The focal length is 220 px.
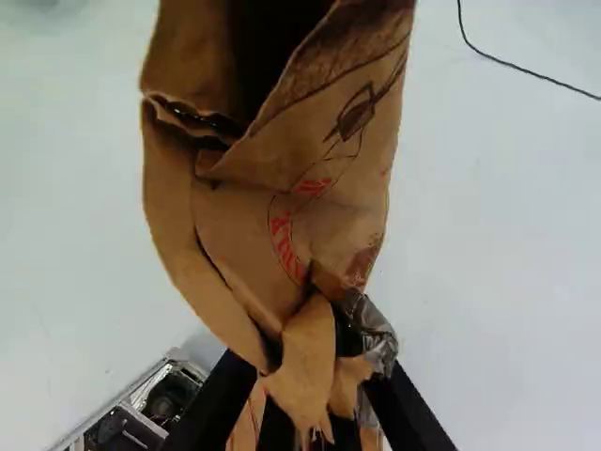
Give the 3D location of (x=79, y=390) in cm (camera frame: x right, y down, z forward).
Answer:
(-74.1, 50.4, 70.2)

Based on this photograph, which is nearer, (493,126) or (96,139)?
(96,139)

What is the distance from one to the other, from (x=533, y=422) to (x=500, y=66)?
1.546m

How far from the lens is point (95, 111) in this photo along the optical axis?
0.812 m

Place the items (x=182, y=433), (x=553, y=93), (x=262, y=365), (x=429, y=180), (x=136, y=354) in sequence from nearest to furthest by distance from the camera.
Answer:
1. (x=182, y=433)
2. (x=262, y=365)
3. (x=136, y=354)
4. (x=429, y=180)
5. (x=553, y=93)

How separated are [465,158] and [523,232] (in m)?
0.398

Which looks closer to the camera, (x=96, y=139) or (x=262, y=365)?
(x=262, y=365)

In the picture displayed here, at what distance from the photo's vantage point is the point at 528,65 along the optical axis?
1.036m

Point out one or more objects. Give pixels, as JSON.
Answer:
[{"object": "bag", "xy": [292, 197]}]

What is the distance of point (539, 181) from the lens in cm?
96.5

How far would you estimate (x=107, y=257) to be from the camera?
2.496 feet

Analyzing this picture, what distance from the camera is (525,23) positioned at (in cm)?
107.0

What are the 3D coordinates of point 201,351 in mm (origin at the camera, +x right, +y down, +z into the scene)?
(-358, 393, 755)

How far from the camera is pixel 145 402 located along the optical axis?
23.39 inches

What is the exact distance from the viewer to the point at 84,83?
0.819 meters

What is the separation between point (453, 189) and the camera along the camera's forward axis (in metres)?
0.916

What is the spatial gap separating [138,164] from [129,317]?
0.533 m

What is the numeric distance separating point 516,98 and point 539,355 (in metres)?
1.130
